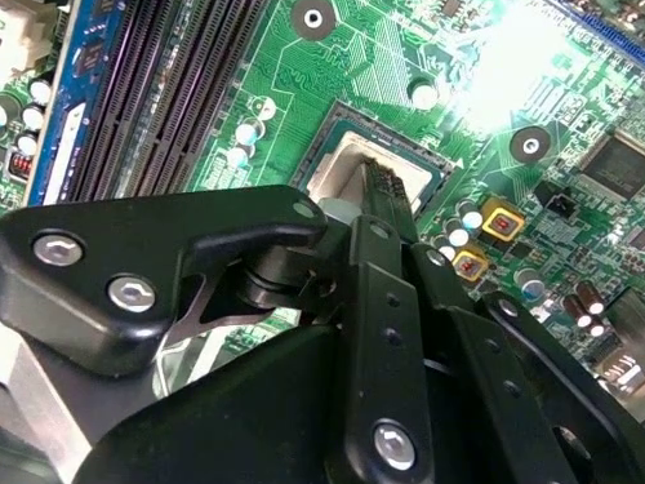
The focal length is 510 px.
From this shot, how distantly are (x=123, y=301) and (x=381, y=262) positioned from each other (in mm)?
53

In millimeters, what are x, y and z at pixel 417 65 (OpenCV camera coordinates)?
(27, -50, 143)

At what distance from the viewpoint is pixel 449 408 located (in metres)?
0.084

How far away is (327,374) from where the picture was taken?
0.078 m

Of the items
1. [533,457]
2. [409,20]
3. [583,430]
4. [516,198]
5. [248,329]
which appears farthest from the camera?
[248,329]

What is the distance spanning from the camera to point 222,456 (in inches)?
2.34

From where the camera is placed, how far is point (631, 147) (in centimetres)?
15.2

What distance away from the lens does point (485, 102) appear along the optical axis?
0.485ft

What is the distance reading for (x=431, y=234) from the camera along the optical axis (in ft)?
0.565

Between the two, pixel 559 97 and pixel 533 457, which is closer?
pixel 533 457

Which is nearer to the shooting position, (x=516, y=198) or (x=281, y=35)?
(x=281, y=35)

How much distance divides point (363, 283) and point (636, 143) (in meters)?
0.113

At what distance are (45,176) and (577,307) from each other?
0.174 metres

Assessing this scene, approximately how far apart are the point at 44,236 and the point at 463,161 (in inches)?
4.80

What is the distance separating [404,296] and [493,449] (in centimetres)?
3.1

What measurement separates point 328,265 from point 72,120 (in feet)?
0.260

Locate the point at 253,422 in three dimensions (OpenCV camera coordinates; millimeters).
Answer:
(-9, 23, 65)

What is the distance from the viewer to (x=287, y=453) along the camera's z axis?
0.208ft

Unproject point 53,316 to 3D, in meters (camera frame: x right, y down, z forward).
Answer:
(-0.035, 0.010, 0.067)

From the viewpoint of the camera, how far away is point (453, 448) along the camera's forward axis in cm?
7.6

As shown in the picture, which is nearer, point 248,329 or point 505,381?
point 505,381

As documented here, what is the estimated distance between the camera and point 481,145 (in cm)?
15.5

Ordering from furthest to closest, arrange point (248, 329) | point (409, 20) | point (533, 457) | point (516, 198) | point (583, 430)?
1. point (248, 329)
2. point (516, 198)
3. point (409, 20)
4. point (583, 430)
5. point (533, 457)
